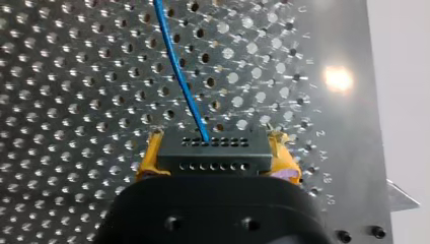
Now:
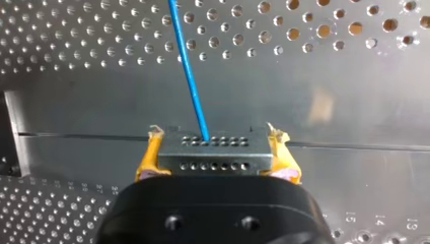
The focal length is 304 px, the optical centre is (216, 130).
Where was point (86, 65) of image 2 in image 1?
out of view
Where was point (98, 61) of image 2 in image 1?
out of view
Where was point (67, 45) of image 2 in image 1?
out of view
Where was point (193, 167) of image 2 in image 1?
moved
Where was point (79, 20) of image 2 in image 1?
out of view
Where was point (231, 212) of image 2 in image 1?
on the gripper
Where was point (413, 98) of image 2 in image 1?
out of view
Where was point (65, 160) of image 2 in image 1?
out of view
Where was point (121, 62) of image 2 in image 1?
out of view
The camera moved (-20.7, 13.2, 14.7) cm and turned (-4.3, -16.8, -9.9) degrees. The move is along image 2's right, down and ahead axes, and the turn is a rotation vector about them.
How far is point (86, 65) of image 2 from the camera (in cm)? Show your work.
Match in image 1: out of view, so can't triangulate
Depth ≈ 29.9 cm
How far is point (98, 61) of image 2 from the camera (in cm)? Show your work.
Match in image 1: out of view, so can't triangulate
Depth ≈ 29.0 cm
